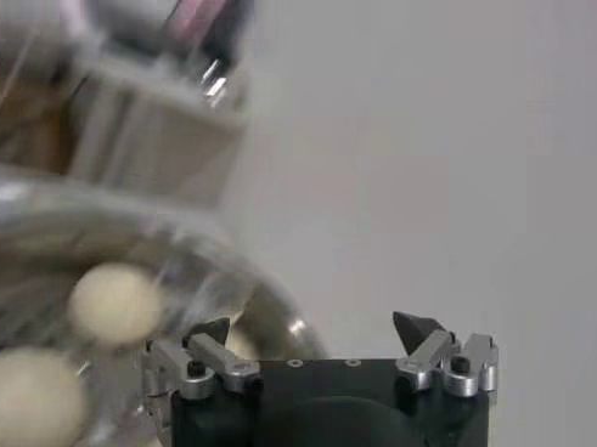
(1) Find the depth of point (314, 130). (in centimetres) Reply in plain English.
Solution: Measured from the camera, point (314, 130) is 72.3 cm away.
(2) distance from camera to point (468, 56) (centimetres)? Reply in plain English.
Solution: Along the camera's viewing axis, point (468, 56) is 54.2 cm out.
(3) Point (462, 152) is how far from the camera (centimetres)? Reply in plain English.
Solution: From the lens, point (462, 152) is about 52.2 cm away.
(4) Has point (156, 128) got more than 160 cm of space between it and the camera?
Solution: no
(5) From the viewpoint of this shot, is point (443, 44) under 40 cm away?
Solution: no
